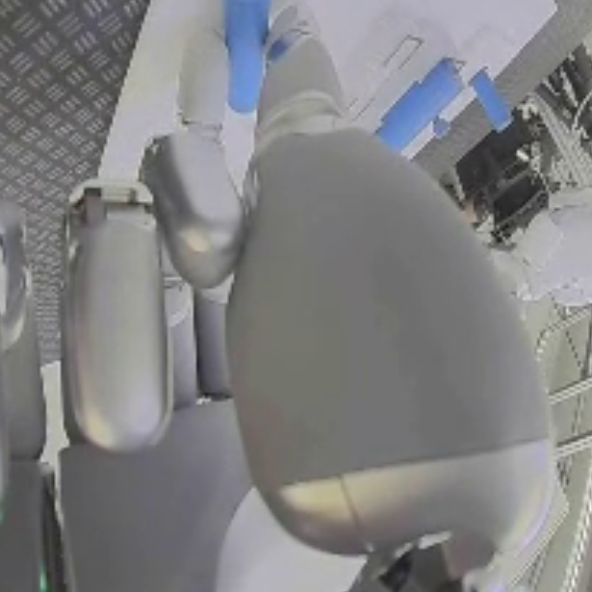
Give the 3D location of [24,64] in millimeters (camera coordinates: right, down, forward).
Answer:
(-78, -49, 85)

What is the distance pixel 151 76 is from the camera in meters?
0.12

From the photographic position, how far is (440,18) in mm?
182

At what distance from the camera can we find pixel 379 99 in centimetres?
19.8

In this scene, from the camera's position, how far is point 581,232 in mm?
385

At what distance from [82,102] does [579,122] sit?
2.954ft

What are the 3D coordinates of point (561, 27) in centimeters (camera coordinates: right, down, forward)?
(34.1, -24.0, 36.9)

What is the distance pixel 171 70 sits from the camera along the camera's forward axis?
117 millimetres

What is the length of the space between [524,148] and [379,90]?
173.1 cm

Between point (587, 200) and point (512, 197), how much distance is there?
1462 millimetres

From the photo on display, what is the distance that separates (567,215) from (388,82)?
1.132 feet

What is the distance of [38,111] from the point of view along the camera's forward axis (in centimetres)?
10.2

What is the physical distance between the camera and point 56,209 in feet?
0.51

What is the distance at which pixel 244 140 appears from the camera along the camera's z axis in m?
0.18

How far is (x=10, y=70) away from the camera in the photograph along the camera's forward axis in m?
0.08

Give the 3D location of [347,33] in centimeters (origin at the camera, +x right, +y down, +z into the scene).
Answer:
(2.5, -9.0, 15.2)
